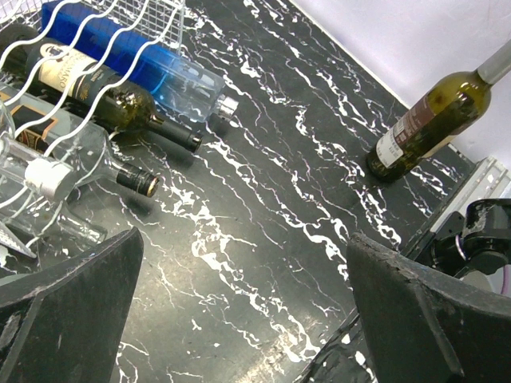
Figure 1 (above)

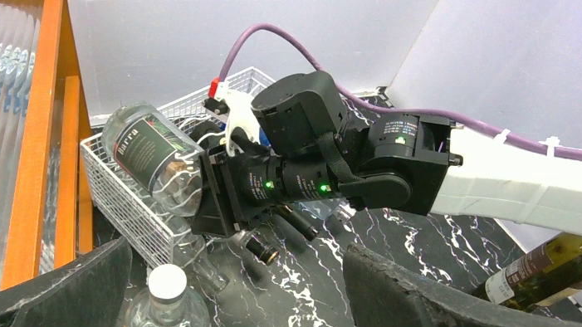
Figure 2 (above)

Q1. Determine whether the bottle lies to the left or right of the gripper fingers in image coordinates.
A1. left

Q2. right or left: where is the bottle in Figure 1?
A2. right

